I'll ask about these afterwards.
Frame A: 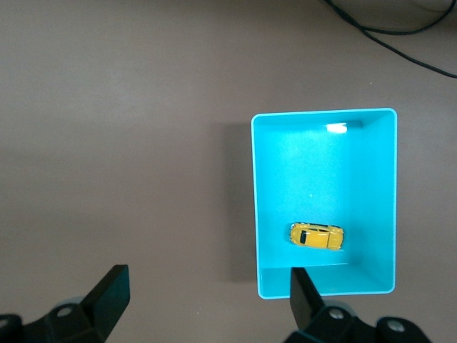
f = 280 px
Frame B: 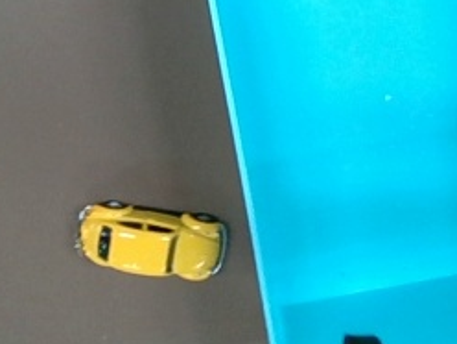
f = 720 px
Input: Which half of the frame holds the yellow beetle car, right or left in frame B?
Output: left
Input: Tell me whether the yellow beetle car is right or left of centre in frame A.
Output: right
